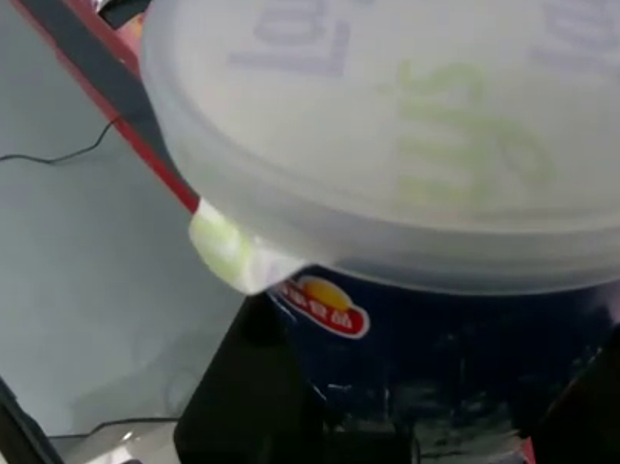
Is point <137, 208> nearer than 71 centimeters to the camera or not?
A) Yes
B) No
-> B
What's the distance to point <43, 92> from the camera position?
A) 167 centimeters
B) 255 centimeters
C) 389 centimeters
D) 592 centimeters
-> A
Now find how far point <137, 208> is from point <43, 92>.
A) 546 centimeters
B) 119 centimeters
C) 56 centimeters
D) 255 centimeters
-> C
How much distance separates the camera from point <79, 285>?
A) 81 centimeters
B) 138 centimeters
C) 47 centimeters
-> B
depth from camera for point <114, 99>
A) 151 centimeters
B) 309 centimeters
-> A
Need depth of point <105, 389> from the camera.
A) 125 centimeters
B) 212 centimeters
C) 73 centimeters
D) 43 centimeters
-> A
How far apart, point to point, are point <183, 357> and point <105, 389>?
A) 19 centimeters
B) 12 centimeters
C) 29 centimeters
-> A
